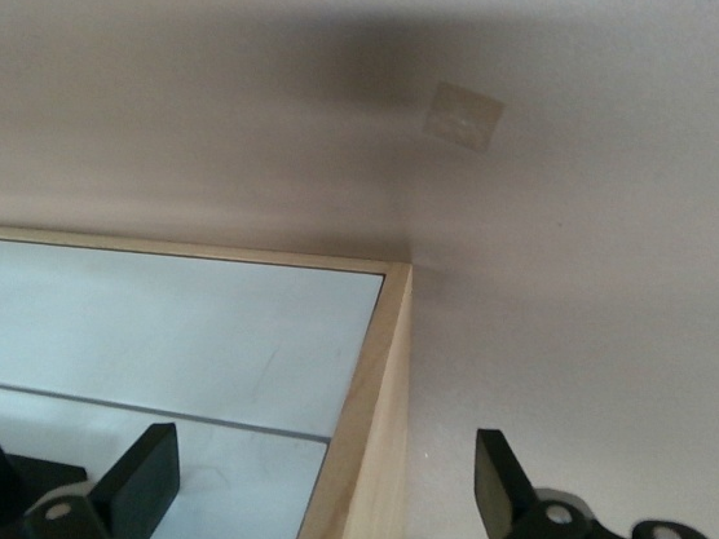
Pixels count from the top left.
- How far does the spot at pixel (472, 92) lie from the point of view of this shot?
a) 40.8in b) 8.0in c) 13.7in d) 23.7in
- b
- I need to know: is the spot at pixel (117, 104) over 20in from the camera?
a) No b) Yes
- a
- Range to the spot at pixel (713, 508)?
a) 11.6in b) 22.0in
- a
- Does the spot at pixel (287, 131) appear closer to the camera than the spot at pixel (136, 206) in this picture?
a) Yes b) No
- a
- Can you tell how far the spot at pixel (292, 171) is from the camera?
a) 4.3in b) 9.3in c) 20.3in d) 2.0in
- b
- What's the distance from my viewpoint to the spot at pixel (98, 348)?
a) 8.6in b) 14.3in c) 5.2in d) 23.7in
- a
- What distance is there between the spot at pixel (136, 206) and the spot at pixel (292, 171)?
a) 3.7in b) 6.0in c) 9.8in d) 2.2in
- a
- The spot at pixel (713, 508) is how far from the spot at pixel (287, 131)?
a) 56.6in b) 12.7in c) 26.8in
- b
